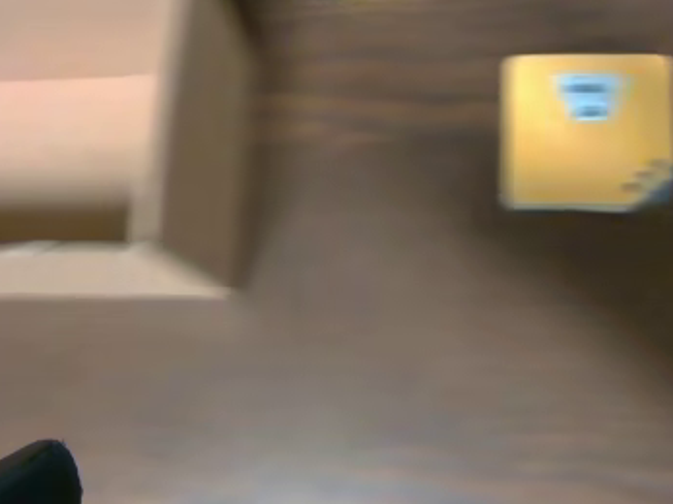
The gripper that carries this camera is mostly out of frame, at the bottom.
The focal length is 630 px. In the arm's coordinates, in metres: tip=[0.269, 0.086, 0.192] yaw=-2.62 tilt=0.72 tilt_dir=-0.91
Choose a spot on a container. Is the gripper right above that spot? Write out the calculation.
Container: at (12, 128)
Spot straight below the gripper: (428, 458)
Gap right in the image ≈ -0.232 m
Gap up in the image ≈ 0.177 m
Image right, in the arm's axes = (cos(yaw), sin(yaw)) = (cos(-2.62), sin(-2.62)) = (-0.867, -0.498)
Image up, in the arm's axes = (-sin(yaw), cos(yaw)) = (0.498, -0.867)
Move = gap right · image right + gap up · image up = -0.232 · (-0.867, -0.498) + 0.177 · (0.498, -0.867) = (0.289, -0.038) m
Target = tip + move = (0.269, 0.086) + (0.289, -0.038) = (0.558, 0.048) m
Distance to move = √(0.289² + (-0.038)²) = 0.291 m
Lined up (within 0.02 m)? 0.291 ≥ 0.02, so no
